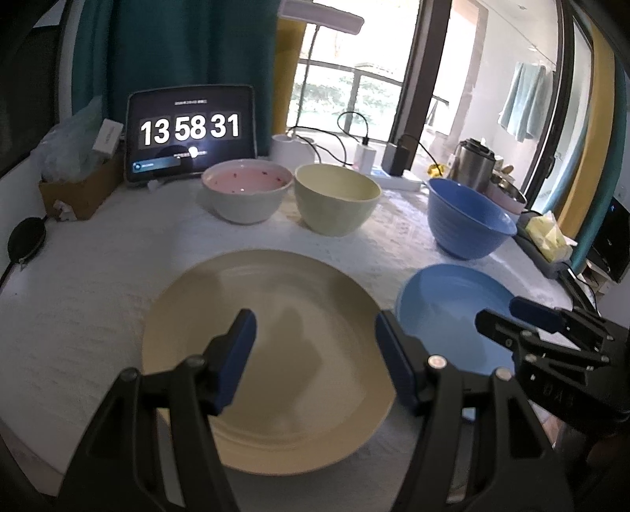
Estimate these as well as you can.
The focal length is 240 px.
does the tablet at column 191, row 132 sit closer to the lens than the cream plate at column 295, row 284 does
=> no
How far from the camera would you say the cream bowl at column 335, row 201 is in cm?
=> 26.5 cm.
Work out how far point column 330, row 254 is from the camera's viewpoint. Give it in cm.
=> Looks like 29.0 cm.
